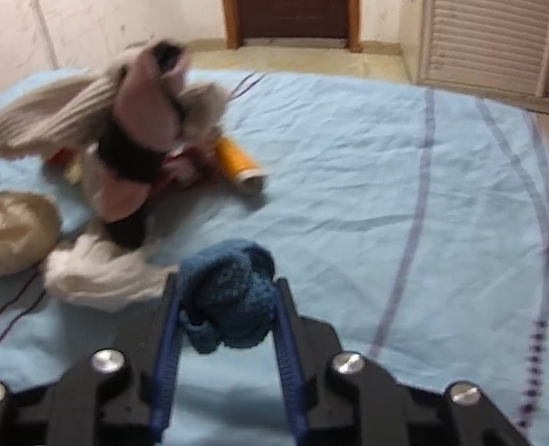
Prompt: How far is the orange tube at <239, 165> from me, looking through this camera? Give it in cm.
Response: Approximately 22.9 cm

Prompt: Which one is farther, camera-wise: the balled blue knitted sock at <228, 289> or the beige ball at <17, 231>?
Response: The beige ball

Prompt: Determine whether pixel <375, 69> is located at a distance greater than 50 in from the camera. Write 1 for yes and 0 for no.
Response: 1

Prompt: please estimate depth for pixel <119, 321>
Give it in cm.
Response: Approximately 16.5 cm

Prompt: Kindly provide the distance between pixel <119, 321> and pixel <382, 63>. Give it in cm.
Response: Approximately 242.4 cm

